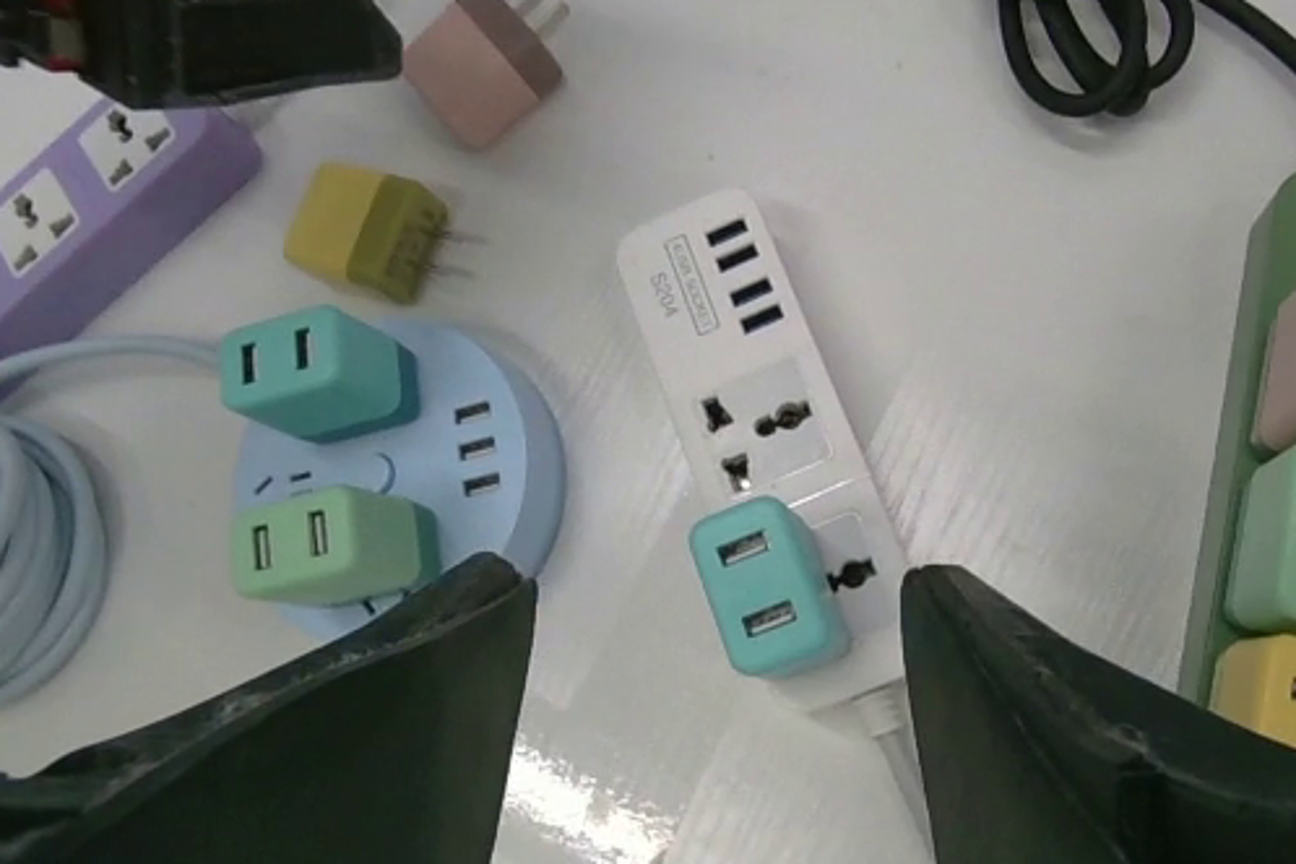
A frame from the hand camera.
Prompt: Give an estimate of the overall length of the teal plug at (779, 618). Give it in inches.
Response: roughly 1.7 inches

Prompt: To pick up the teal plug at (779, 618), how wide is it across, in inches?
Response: roughly 1.1 inches

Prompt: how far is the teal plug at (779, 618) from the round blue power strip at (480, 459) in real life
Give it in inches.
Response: roughly 4.9 inches

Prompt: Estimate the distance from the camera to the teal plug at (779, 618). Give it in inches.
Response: roughly 9.5 inches

